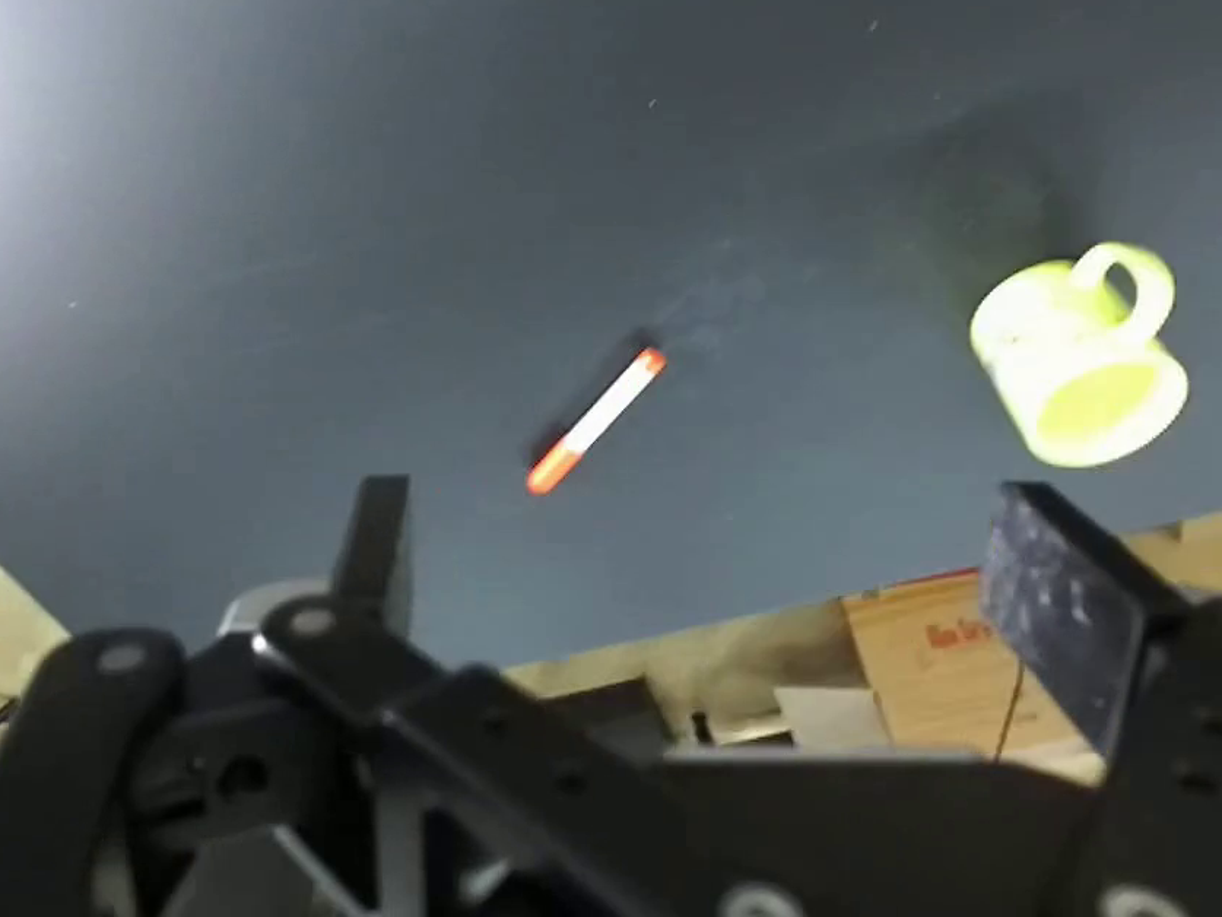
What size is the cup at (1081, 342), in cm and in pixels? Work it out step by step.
Actual size ≈ 12.6 cm
Edges: (1055, 260), (1119, 457)
Size in the image = √((1119 - 1055)² + (457 - 260)²) = 207 px
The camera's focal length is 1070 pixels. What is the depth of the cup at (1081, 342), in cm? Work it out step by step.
Distance = focal length × actual size / size in the image = 1070 × 12.6 / 207 = 65.1 cm
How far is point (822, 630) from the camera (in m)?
2.158
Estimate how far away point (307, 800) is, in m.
0.115
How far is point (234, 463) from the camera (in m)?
0.771
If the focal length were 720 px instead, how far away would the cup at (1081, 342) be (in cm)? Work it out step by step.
Distance = focal length × actual size / size in the image = 720 × 12.6 / 207 = 43.8 cm
